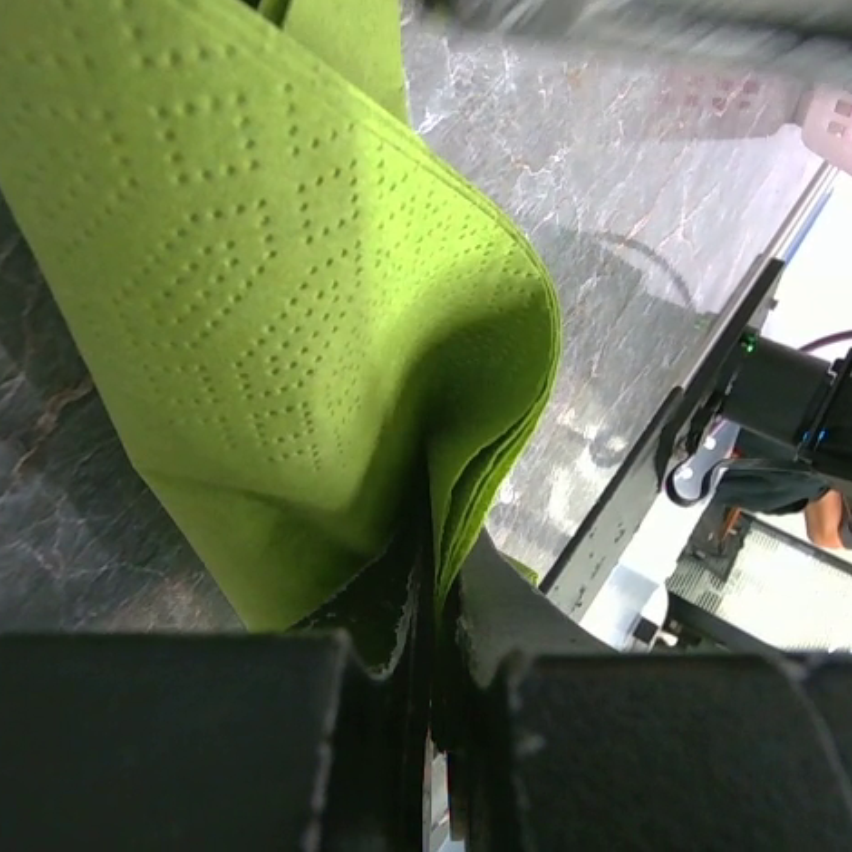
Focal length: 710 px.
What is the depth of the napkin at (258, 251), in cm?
7.8
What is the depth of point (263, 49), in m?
0.06
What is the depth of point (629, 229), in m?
0.22
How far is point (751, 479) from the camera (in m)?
0.96
